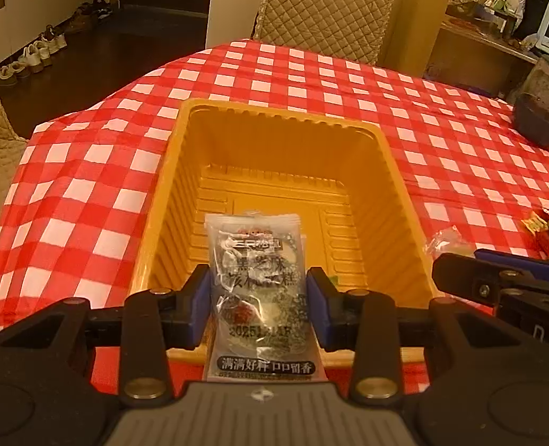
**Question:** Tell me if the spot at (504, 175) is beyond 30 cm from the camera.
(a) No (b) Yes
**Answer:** (b)

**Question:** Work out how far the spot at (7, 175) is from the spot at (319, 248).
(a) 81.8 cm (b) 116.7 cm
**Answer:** (a)

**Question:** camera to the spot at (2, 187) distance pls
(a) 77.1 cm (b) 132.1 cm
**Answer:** (a)

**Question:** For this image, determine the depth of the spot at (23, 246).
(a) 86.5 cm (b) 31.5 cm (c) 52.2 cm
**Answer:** (b)

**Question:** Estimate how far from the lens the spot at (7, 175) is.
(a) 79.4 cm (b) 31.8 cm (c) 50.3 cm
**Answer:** (a)

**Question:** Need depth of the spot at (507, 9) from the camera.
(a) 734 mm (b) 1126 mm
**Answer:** (b)

